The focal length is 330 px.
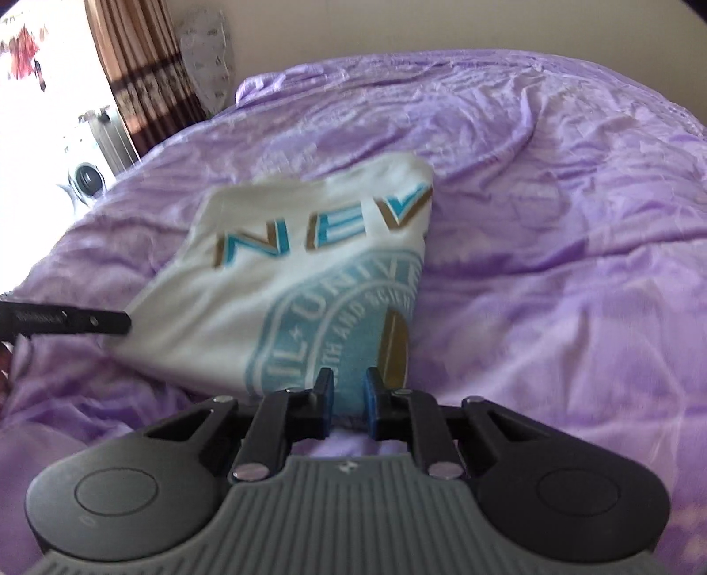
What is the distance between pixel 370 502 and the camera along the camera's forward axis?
0.160ft

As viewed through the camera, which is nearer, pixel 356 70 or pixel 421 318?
pixel 421 318

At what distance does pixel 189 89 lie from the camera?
5.182 ft

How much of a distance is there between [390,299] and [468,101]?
0.562 metres

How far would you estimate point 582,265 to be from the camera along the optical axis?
200mm

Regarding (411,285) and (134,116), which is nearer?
(411,285)

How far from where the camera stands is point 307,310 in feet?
0.628

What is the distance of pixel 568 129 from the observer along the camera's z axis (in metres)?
0.412

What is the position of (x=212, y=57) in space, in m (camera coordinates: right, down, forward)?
(-0.834, -1.482, 1.510)

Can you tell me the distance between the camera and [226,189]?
353 millimetres

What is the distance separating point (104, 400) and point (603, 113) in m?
0.850

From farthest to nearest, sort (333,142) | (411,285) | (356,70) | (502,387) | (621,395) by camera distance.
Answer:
(356,70) > (333,142) > (411,285) > (502,387) > (621,395)

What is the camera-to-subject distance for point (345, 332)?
6.98 inches

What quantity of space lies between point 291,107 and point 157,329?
2.041 feet

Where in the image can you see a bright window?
(35, 90)

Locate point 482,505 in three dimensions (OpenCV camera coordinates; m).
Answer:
(0.023, 0.035, 0.046)

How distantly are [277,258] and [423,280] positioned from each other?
0.111 metres

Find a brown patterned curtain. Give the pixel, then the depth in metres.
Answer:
(141,74), 1.159 metres

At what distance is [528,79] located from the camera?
2.089 feet
